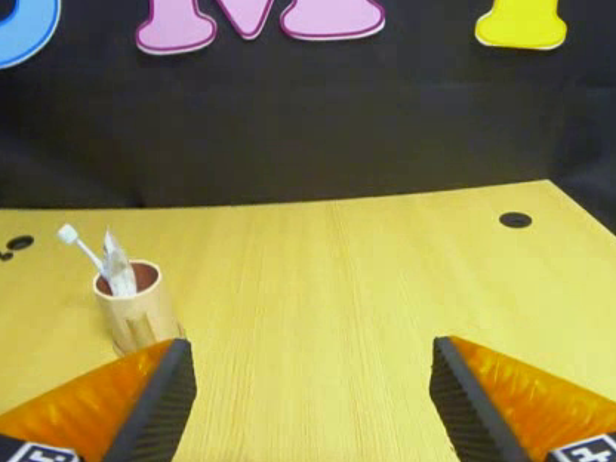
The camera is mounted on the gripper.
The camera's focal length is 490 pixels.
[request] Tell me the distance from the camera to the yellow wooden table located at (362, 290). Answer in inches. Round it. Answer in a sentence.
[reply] The z-distance from the camera to the yellow wooden table located at (362, 290) is 24 inches.
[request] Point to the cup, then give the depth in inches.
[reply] (138, 314), 19 inches
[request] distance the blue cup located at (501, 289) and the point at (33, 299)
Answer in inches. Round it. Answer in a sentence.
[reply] This image doesn't seem to have a blue cup in it.
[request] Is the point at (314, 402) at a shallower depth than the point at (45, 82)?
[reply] yes
